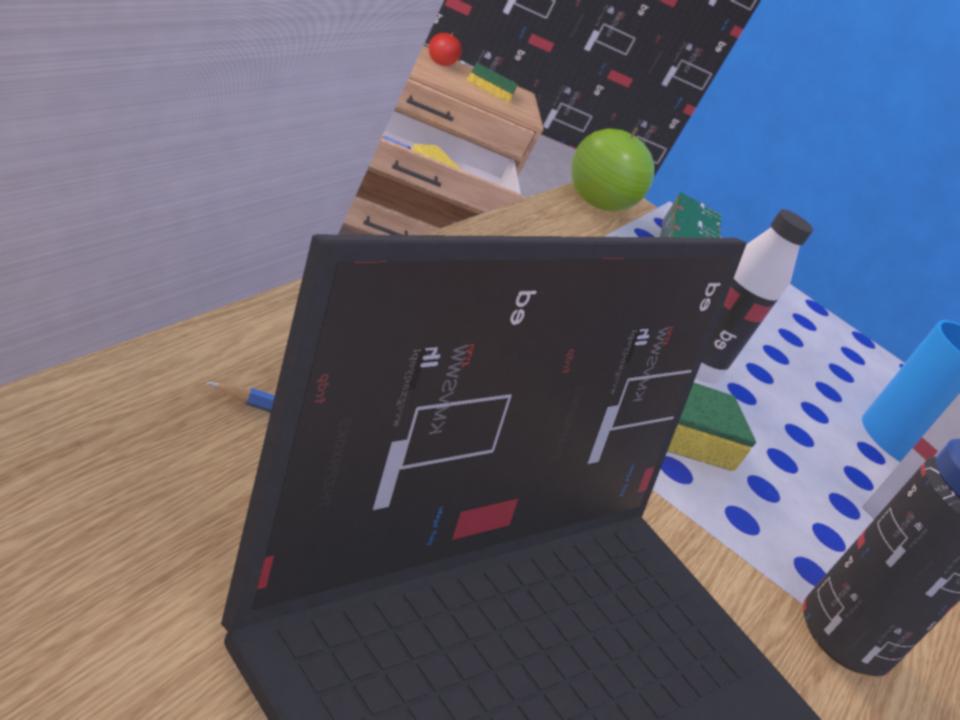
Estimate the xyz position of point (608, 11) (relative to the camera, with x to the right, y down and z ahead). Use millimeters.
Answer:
(416, -1128, 3695)

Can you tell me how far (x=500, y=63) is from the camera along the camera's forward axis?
3.773m

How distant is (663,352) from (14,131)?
53.2 cm

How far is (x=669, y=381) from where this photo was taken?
668 mm

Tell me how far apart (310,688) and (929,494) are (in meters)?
0.374

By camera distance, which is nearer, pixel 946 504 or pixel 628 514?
pixel 946 504

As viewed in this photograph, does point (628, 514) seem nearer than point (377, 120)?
Yes

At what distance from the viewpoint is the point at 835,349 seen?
1.122 meters

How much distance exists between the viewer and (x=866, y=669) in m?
0.703

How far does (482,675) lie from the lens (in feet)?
1.815

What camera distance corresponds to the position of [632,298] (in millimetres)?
601

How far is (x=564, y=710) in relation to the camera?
0.558 metres

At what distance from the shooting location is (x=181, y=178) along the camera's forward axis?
108.3cm

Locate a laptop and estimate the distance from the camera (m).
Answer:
[487,489], 0.591 m

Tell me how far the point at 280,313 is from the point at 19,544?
270mm

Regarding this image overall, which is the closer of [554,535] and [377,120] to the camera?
[554,535]

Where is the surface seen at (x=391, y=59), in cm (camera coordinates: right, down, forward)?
(-9.8, -33.4, 126.8)

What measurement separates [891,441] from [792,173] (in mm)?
517
